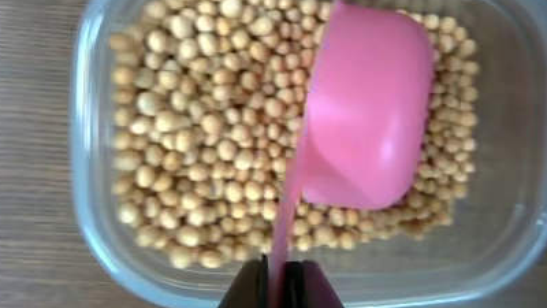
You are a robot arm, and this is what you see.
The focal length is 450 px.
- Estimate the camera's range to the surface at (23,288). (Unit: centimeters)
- 20.5 centimetres.
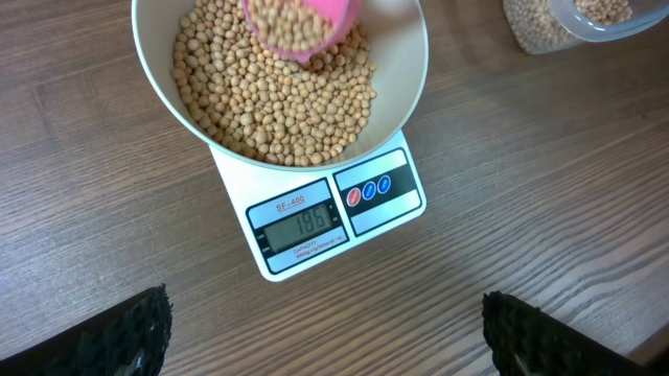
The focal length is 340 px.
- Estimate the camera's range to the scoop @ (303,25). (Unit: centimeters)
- 20.5 centimetres.
